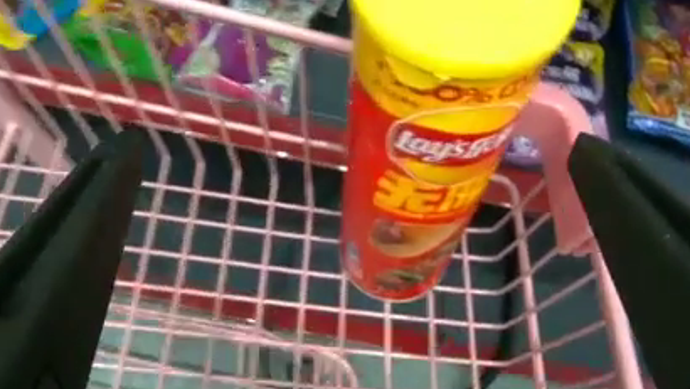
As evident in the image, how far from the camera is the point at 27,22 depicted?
18.60 inches

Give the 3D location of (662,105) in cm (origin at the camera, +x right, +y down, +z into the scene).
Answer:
(30.2, -8.5, 52.9)

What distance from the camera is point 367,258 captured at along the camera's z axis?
0.283 meters

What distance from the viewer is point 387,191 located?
22.3cm

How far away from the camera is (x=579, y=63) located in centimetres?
56.4

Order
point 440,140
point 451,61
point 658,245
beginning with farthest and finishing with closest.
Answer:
point 440,140
point 451,61
point 658,245

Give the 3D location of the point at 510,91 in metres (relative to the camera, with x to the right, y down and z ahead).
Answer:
(0.050, -0.031, 0.165)

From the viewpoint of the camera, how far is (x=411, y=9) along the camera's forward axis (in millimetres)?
159

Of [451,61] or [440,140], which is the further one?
[440,140]

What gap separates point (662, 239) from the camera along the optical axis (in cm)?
9.0

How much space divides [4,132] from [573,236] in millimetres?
373

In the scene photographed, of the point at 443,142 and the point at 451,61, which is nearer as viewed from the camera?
the point at 451,61

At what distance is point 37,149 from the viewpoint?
40.3 cm

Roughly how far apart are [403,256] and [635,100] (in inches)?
15.01

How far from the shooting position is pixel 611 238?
107 mm

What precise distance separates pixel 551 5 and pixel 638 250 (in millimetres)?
89

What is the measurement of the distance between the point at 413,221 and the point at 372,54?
0.090 meters

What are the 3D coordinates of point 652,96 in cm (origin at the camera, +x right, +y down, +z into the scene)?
(29.5, -9.4, 53.3)

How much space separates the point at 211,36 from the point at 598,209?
17.71 inches

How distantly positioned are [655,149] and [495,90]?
1.492 feet

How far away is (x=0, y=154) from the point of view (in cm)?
36.9

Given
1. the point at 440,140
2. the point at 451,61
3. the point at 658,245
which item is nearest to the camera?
the point at 658,245
